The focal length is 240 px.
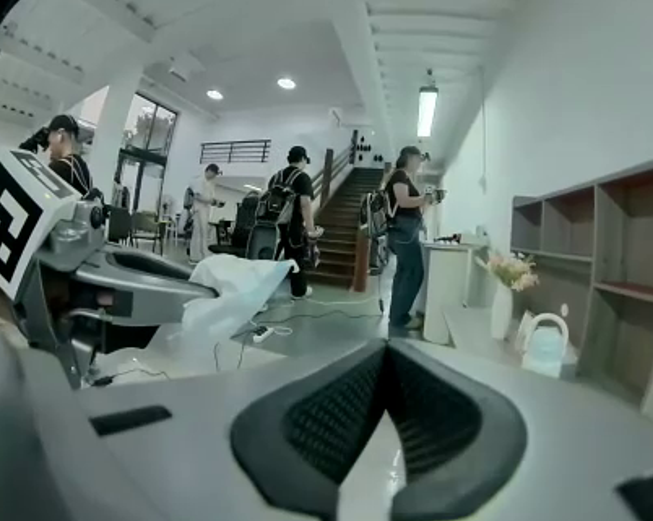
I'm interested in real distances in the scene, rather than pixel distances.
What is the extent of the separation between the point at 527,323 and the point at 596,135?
0.697 m

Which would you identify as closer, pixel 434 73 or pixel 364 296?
pixel 434 73

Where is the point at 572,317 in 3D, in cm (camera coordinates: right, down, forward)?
(86.7, 25.0, 61.6)

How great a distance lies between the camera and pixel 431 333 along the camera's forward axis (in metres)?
1.686

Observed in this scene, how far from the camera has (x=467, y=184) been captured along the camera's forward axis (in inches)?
93.02

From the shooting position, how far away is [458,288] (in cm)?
158.0

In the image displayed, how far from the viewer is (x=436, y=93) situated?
186.2 centimetres

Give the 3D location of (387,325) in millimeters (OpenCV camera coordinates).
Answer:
(522, 589, 2133)

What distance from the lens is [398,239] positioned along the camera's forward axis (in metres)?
1.899

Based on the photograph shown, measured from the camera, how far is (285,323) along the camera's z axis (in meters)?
2.086

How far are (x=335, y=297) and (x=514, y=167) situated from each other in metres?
2.294

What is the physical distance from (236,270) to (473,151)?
2.737 meters

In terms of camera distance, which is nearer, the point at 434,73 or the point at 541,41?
the point at 541,41

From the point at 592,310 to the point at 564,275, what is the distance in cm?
35.9

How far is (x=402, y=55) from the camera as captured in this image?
6.067 ft

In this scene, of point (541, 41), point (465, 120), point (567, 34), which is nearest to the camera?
point (567, 34)

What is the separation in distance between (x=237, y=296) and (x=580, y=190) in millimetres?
887

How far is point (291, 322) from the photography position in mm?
2124

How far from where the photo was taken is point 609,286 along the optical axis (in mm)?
350

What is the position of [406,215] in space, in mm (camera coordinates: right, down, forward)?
(625, -353, 1828)

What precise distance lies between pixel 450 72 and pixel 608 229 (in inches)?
99.10

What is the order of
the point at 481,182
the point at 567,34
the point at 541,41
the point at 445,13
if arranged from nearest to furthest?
the point at 567,34 → the point at 541,41 → the point at 445,13 → the point at 481,182

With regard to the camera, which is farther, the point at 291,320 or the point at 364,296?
the point at 364,296
